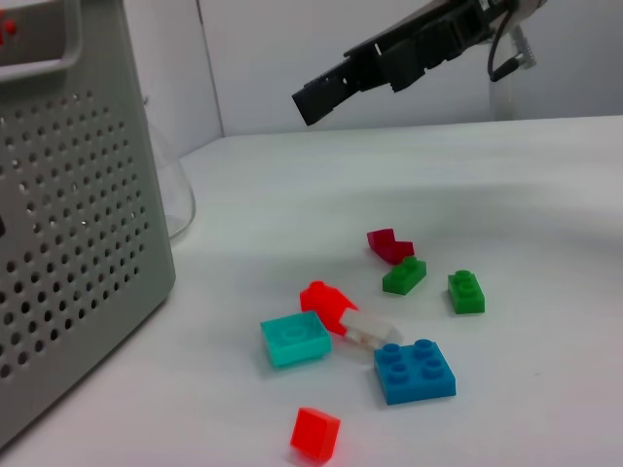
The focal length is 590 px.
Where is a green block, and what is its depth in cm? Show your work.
Location: (405, 276)
Edges: (396, 267), (413, 286)
Span in the image = sqrt((413 - 396)^2 + (286 - 267)^2) = 25 px
Actual span: about 1.6 cm
Distance from the camera = focal length * actual span / span in the image = 590 * 1.6 / 25 = 37.8 cm
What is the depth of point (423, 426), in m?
0.252
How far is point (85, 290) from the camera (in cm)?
30.7
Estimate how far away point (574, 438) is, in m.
0.235
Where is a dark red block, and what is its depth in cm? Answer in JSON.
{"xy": [382, 240], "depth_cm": 42.3}
